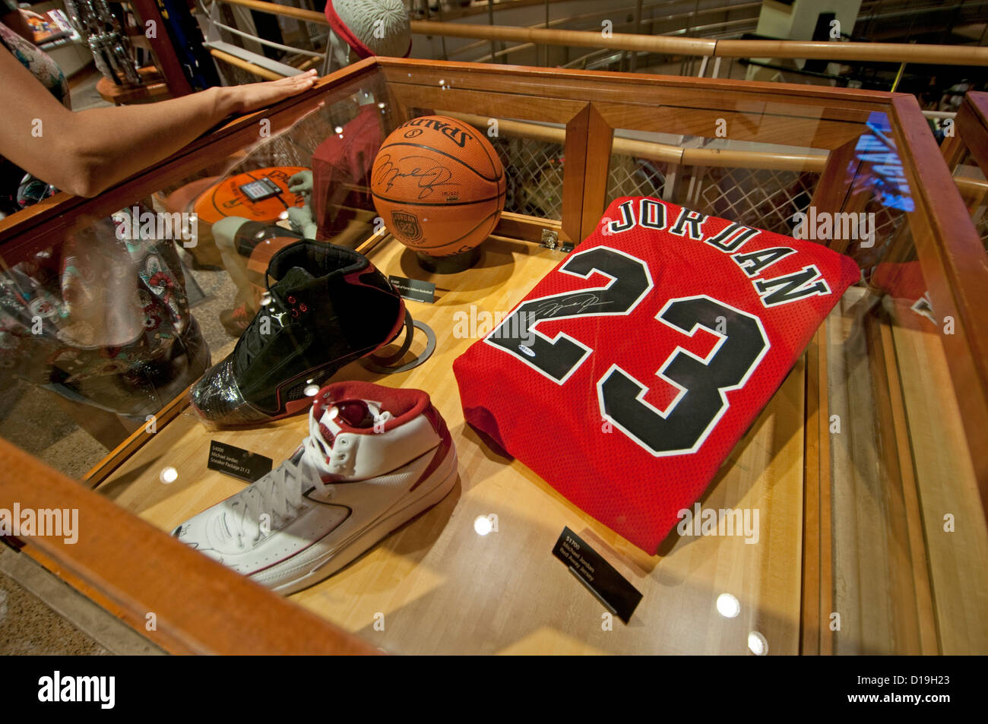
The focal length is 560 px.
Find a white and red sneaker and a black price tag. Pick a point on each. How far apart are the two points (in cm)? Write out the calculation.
White and red sneaker: pixel (334, 489), depth ≈ 55.5 cm
Black price tag: pixel (596, 575), depth ≈ 57.7 cm
Offset in the image plane ≈ 27.9 cm
Depth offset = 57.7 - 55.5 = 2.2 cm
Straight-line distance = sqrt(offset in the image plane^2 + depth offset^2) = sqrt(27.9^2 + 2.2^2) = 28.0 cm
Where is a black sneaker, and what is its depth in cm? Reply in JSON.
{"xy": [300, 334], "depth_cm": 68.9}
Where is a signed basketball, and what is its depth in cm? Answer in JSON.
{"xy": [438, 186], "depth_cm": 81.9}
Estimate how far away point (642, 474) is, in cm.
58.3
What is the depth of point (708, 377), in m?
0.635
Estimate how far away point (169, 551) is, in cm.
34.1
